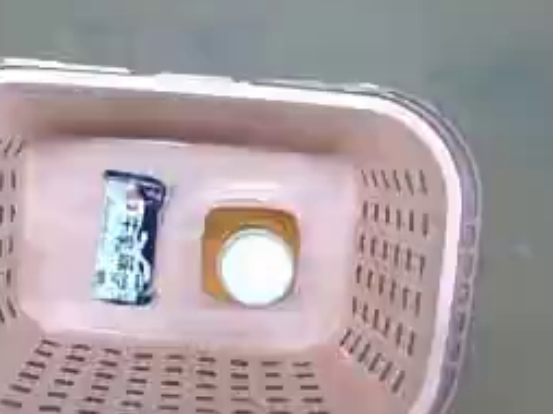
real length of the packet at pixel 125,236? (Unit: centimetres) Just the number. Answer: 9.1
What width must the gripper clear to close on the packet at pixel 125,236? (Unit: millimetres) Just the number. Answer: 39
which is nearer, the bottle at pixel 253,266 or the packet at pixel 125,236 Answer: bottle
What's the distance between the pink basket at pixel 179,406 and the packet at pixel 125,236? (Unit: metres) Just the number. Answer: 0.134
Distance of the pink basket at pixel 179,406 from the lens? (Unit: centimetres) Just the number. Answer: 50.2
